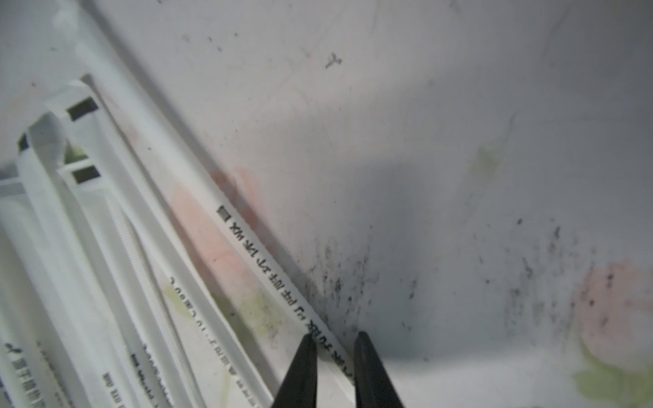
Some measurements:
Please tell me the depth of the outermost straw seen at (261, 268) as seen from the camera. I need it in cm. 9.3 centimeters
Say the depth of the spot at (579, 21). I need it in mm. 74 millimeters
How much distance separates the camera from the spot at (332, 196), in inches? 3.4 inches
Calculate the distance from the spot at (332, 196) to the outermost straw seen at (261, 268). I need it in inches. 1.6 inches
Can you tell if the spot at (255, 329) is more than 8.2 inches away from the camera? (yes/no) no
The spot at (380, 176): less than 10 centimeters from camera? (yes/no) yes
